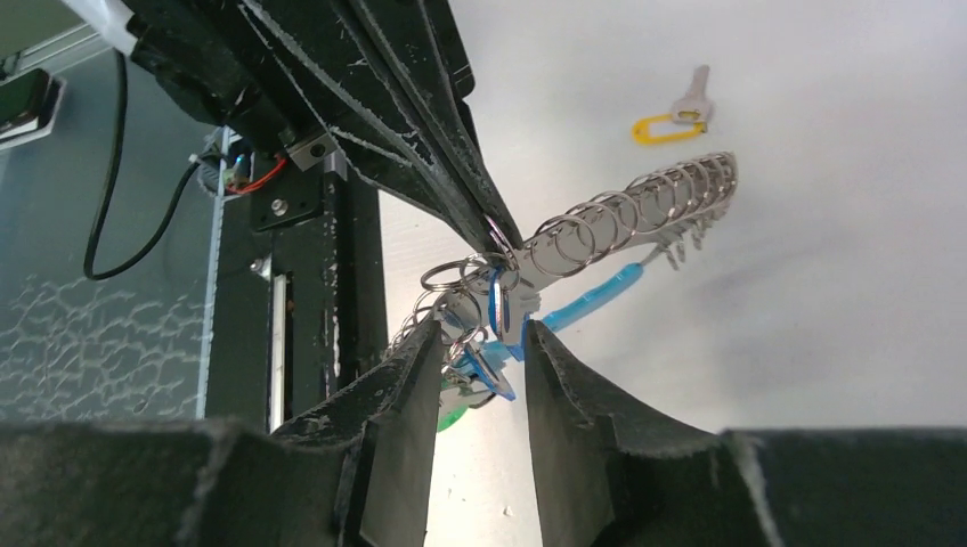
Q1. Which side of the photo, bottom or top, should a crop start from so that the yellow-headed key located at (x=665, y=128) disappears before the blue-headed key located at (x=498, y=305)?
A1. top

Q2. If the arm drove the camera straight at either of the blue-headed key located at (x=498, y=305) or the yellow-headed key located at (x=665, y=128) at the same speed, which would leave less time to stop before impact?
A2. the blue-headed key

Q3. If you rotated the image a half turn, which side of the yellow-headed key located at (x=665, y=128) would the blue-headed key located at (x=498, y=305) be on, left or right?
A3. right

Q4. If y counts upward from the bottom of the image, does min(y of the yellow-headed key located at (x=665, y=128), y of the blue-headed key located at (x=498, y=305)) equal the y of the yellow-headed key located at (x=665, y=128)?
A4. no

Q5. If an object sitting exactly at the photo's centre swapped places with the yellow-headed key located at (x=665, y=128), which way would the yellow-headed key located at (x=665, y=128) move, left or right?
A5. left

